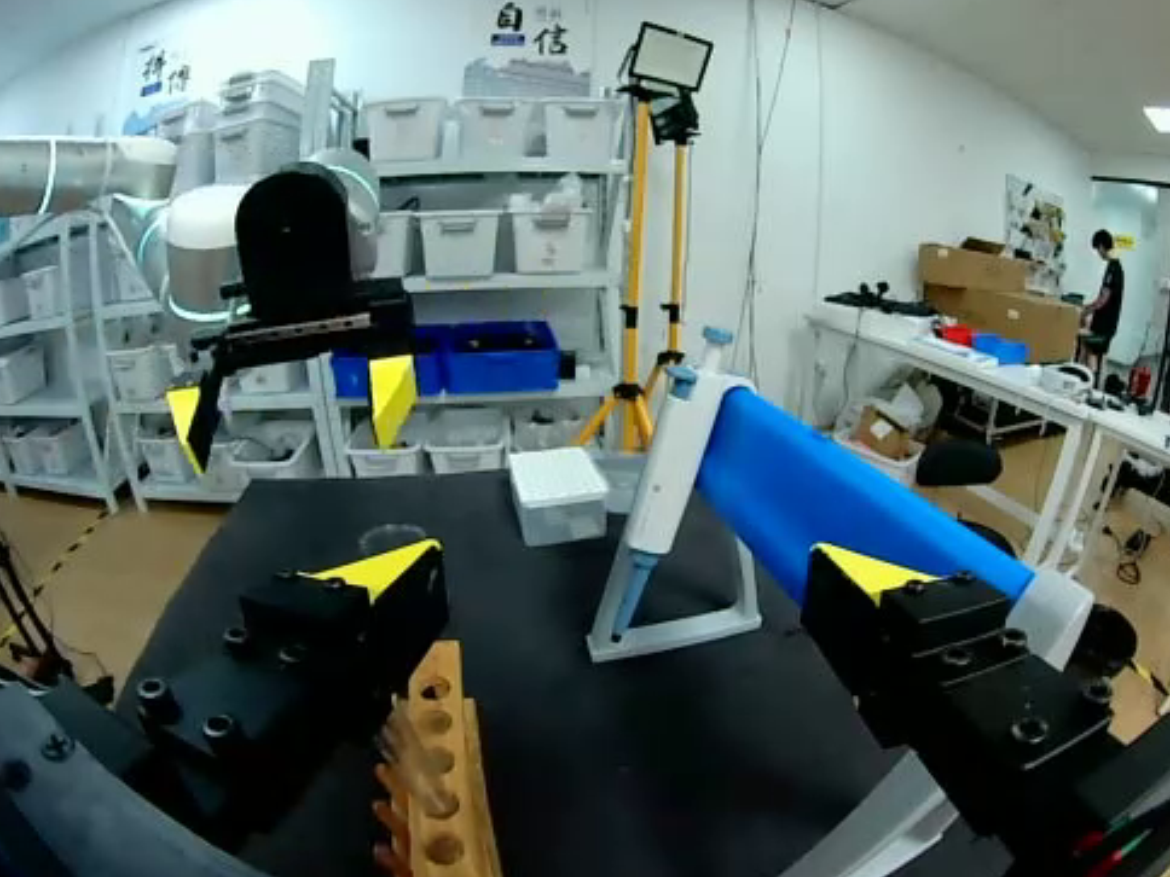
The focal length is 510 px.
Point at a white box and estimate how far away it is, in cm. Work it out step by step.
Pixel: (557, 484)
Edge pixels: (516, 502), (607, 488)
Span in pixels = √((607 − 516)² + (502 − 488)²) = 92 px
Actual span ≈ 10.6 cm
Depth = focal length × actual span / span in pixels = 510 × 10.6 / 92 = 58.8 cm
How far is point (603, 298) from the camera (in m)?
2.341
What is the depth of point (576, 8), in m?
2.009
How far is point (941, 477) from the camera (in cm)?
123.3
